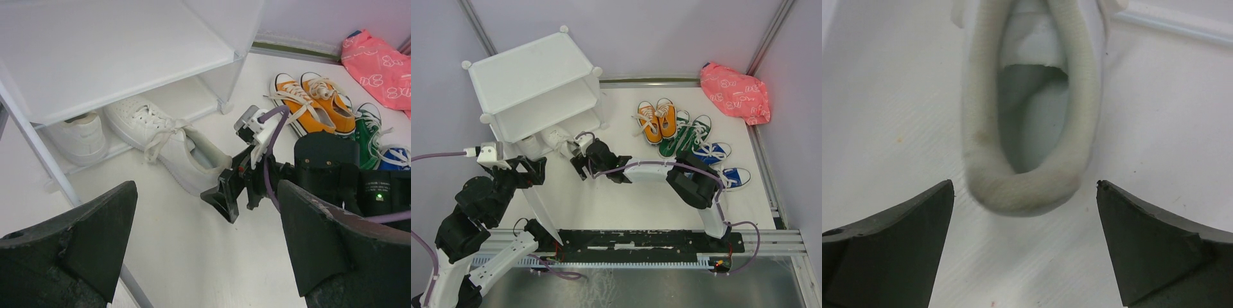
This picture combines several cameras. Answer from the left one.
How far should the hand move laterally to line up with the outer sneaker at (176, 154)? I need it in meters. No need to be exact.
Left: 0.05 m
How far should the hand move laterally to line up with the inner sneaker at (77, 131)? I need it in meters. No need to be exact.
Left: 0.20 m
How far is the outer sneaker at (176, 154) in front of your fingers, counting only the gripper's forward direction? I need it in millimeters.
199 mm
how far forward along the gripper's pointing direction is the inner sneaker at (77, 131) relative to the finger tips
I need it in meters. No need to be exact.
0.20 m
